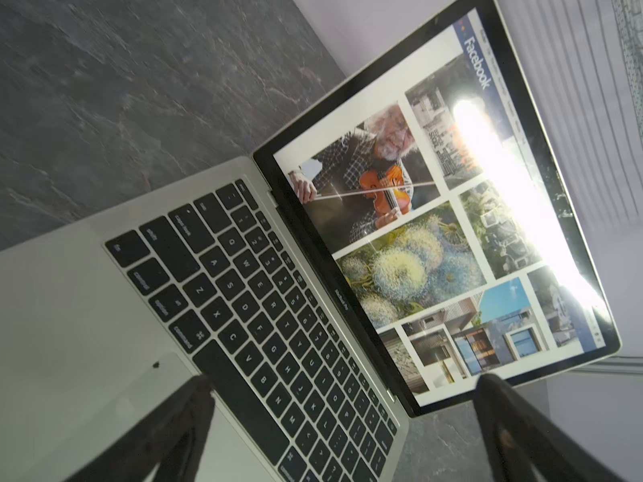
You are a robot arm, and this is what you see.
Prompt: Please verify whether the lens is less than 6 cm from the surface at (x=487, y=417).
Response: Nope

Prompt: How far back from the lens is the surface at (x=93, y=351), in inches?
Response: 6.0 in

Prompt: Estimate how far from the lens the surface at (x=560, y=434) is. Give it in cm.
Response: 5.7 cm

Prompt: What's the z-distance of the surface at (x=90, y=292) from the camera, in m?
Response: 0.156 m

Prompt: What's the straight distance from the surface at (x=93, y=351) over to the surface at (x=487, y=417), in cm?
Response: 18.4 cm

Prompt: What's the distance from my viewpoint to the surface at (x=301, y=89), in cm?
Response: 31.6 cm

